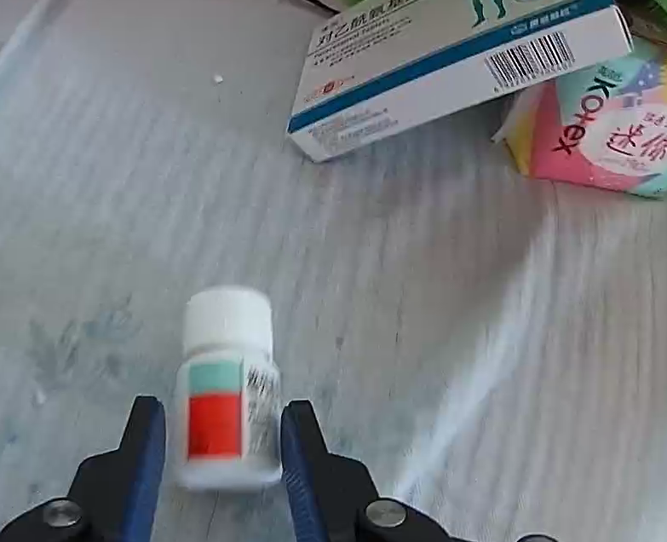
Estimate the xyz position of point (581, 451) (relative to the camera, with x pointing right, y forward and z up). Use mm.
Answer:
(82, 148, -55)

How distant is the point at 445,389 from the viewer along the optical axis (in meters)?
0.152

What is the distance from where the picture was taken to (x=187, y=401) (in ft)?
0.383

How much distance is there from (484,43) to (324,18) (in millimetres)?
119

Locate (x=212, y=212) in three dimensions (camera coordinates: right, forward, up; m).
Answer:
(-0.040, 0.170, 0.020)

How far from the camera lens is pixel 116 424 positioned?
0.439 ft

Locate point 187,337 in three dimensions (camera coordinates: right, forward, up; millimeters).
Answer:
(-37, 131, -17)

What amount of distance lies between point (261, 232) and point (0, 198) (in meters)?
0.099

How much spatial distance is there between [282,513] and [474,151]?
147mm

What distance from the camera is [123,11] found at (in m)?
0.221

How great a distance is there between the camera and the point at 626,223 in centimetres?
19.3

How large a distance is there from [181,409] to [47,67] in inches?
6.93

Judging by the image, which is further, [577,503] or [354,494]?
[577,503]

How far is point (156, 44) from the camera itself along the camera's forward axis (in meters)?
0.210

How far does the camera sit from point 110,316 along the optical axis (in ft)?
0.488

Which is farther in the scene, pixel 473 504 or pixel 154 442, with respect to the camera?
pixel 473 504

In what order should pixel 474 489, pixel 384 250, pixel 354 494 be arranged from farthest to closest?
pixel 384 250
pixel 474 489
pixel 354 494

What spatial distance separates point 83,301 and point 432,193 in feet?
0.410

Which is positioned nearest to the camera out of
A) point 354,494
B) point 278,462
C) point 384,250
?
point 354,494

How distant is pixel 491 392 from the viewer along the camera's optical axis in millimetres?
153

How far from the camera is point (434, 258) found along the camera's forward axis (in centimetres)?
17.3

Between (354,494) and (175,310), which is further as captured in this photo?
(175,310)

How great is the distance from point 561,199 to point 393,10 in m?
0.096
